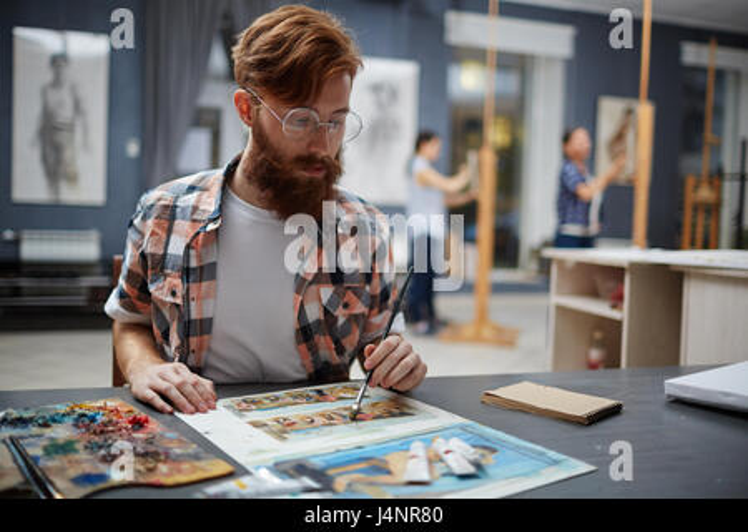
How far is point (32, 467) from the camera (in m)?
0.57
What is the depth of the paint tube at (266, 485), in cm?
54.9
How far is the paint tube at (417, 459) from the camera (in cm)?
59.7
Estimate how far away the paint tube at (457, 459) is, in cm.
61.2
